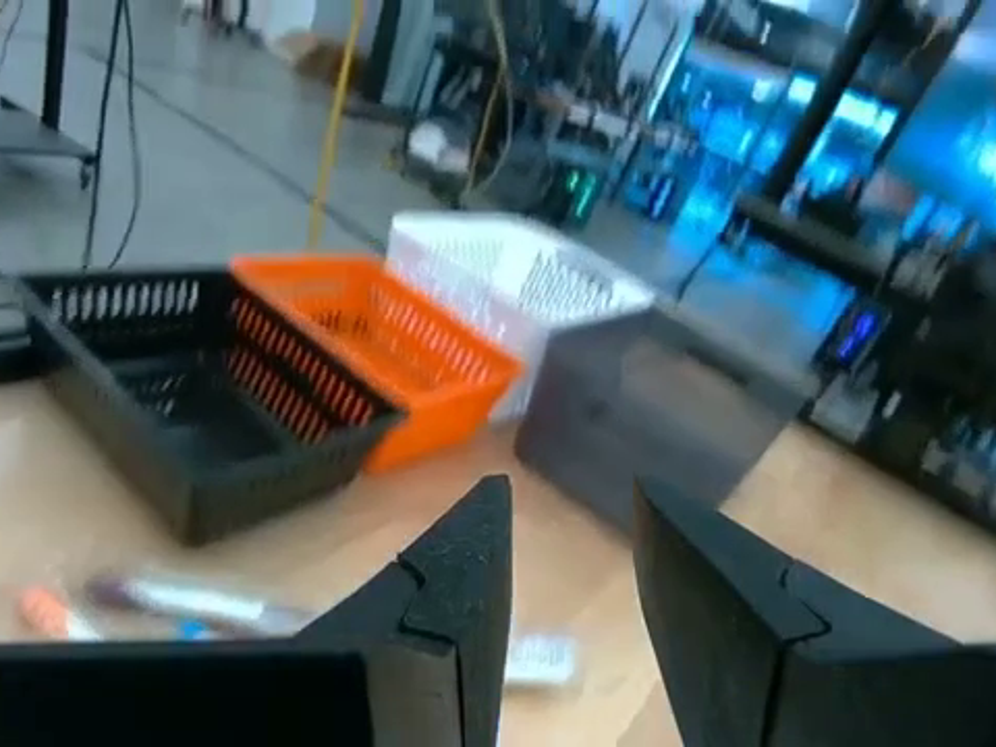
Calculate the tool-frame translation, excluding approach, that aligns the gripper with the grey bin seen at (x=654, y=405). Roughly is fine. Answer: right: 7 cm, down: 8 cm
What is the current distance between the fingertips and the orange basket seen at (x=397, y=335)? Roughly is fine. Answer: 36 cm
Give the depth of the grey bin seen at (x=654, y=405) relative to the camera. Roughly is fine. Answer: 37 cm
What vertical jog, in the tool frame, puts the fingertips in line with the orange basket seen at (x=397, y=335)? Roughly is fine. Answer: down: 7 cm
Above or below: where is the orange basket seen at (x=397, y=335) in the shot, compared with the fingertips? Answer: above
